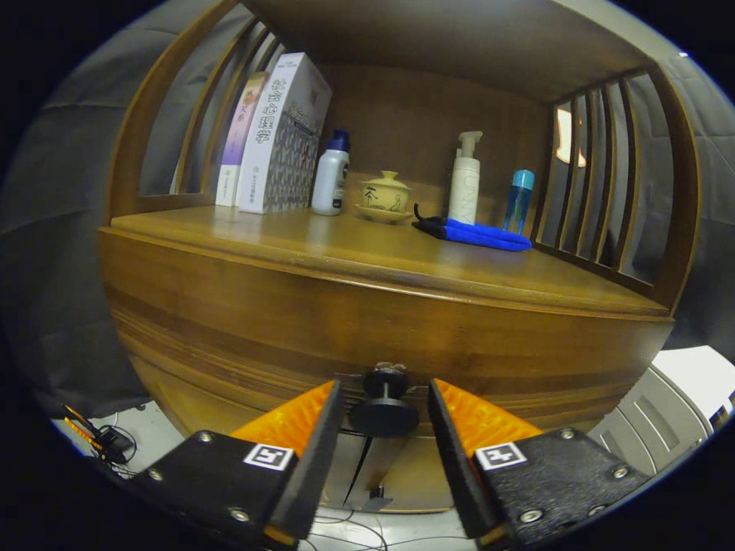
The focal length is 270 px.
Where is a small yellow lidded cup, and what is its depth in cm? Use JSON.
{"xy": [385, 193], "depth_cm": 34.9}
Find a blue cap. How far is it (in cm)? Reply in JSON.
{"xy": [339, 140], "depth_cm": 32.4}
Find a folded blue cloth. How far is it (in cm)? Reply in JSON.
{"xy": [480, 233], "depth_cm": 32.0}
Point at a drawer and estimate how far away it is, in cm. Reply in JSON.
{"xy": [377, 334], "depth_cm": 15.5}
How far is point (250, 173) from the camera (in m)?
0.263
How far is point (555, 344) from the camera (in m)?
0.156
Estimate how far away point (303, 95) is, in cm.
27.1
